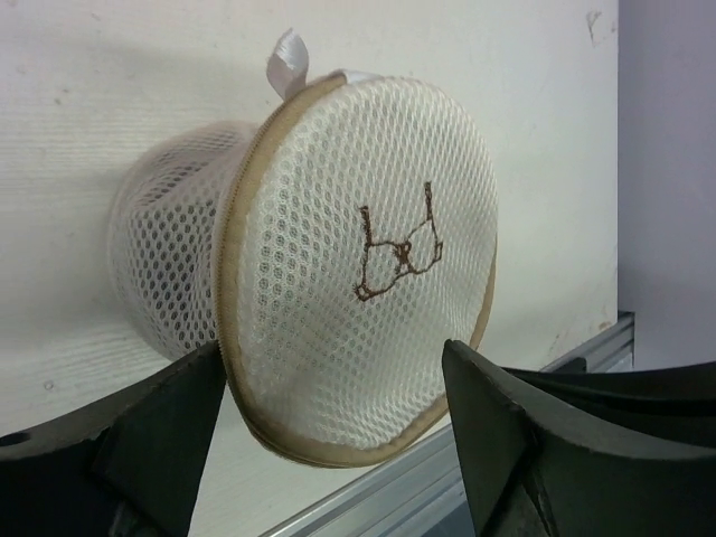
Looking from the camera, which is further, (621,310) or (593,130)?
(621,310)

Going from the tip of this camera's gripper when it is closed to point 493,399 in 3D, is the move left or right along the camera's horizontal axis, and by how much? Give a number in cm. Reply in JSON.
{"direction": "right", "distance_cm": 3.7}

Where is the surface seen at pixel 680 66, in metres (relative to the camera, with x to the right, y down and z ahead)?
(0.454, -0.295, 0.620)

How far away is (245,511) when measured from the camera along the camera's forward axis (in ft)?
0.973

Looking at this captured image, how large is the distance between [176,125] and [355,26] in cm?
16.4

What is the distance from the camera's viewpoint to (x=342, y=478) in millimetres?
350

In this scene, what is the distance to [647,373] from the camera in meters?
0.203

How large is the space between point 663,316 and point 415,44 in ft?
2.006

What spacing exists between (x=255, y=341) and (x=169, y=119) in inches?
7.16

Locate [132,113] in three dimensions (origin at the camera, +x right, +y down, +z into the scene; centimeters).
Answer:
(-12.7, -8.7, 23.6)

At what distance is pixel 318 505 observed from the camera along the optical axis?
335mm

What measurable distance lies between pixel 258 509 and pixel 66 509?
0.903 feet

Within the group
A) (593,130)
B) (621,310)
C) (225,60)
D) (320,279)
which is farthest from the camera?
(621,310)

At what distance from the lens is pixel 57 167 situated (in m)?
0.216

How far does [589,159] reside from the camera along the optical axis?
1.973 ft

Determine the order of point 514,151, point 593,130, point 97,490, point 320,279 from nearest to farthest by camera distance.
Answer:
1. point 97,490
2. point 320,279
3. point 514,151
4. point 593,130

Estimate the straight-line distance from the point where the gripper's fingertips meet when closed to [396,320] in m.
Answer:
0.028

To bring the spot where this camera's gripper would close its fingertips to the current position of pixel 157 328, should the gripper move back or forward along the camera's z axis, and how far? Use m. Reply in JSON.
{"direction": "forward", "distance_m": 0.069}

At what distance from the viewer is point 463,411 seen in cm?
12.2

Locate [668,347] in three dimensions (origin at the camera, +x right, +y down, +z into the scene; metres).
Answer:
(0.497, 0.123, 0.706)

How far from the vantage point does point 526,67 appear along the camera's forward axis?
0.486 meters

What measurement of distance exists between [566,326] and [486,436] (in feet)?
1.794

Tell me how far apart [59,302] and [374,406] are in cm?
17.3

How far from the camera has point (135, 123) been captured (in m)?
0.237

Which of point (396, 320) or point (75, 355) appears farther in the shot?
point (75, 355)

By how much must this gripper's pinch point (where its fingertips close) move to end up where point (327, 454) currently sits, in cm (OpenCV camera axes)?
(-0.5, 3.8, 0.1)

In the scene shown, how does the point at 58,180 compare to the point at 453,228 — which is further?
the point at 58,180
